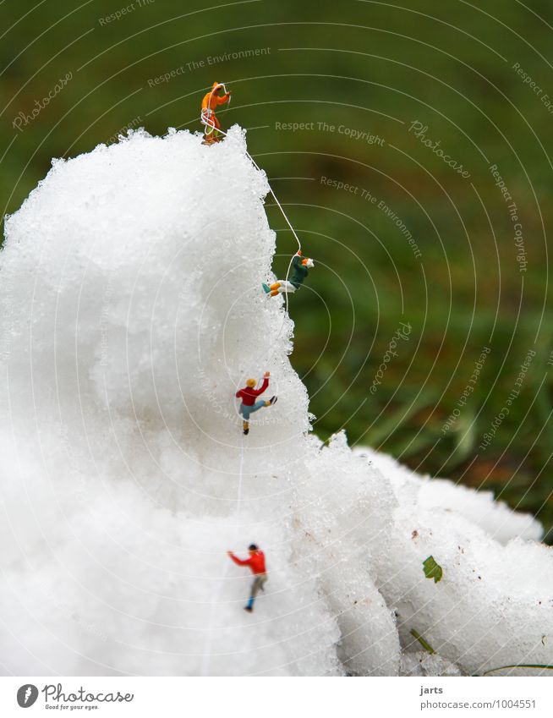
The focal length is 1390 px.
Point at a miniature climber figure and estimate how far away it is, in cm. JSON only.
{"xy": [255, 571], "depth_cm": 39.4}
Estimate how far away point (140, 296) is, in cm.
38.8
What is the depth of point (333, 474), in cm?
42.5
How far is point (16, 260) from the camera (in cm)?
40.4
